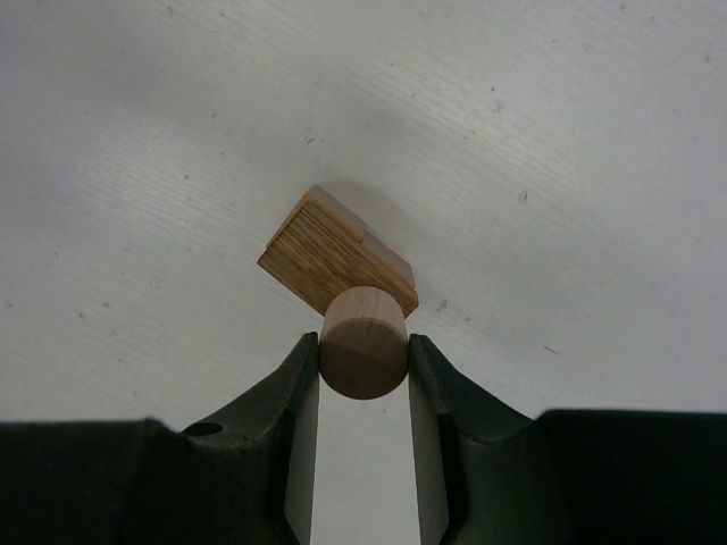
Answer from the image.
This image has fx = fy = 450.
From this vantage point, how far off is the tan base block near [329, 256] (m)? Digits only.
0.170
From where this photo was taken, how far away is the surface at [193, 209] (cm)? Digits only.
20.7
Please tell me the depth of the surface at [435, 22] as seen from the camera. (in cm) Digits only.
18.1
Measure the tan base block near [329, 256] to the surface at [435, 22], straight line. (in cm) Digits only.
10.6
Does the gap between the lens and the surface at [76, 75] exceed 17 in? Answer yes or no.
No.
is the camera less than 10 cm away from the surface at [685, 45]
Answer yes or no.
No.
